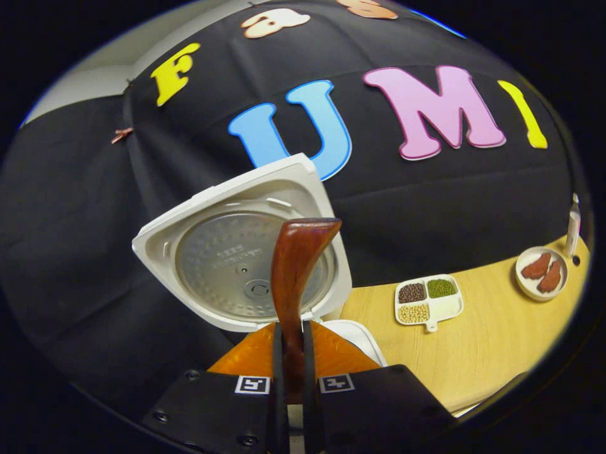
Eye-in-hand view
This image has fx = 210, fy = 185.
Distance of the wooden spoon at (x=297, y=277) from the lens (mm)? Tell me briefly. About 97 mm.
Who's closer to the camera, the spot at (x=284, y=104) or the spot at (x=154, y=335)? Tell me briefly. The spot at (x=284, y=104) is closer to the camera.
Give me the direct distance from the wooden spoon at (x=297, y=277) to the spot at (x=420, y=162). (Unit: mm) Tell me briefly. About 512 mm, straight-line.
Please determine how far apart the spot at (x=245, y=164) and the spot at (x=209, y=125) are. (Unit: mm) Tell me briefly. 216 mm
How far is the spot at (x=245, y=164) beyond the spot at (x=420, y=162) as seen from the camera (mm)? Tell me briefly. Around 139 mm deeper.
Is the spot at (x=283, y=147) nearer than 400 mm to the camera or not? nope
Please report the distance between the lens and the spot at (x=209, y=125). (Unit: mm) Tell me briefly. The camera is 539 mm from the spot at (x=209, y=125).
